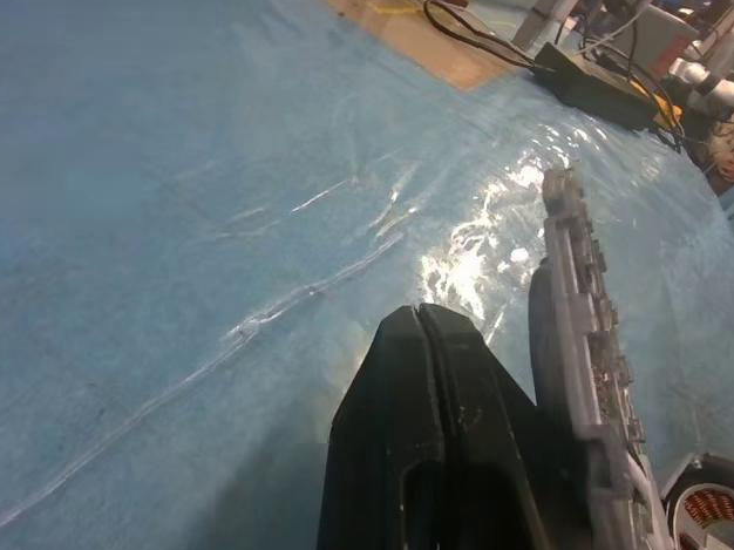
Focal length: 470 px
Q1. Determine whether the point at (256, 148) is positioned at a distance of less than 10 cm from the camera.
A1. No

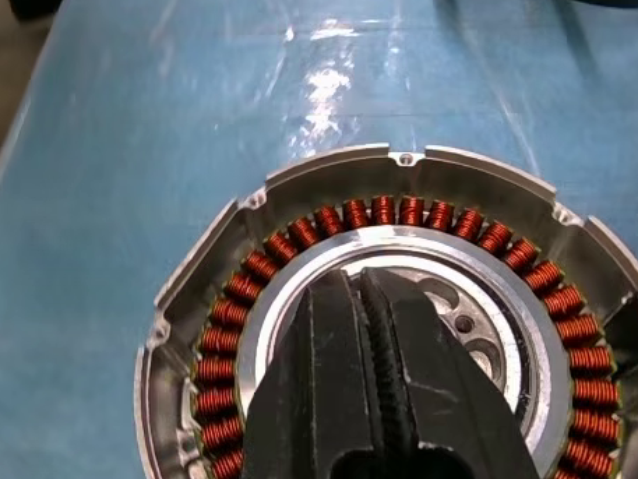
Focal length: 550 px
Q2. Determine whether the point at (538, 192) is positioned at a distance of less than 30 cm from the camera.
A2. Yes

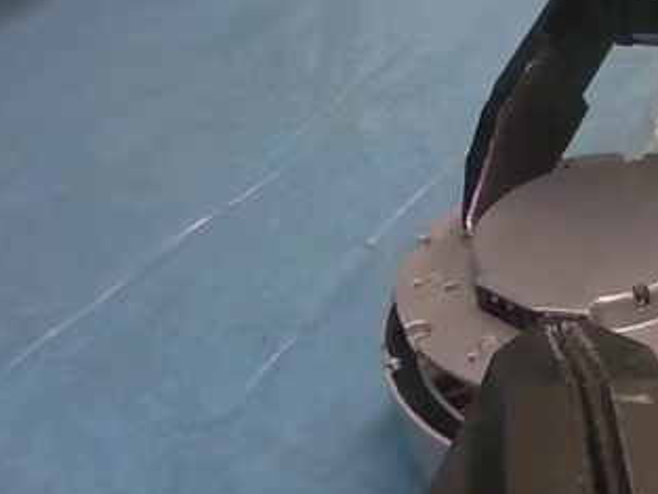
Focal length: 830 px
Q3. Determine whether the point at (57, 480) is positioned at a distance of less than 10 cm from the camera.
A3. No

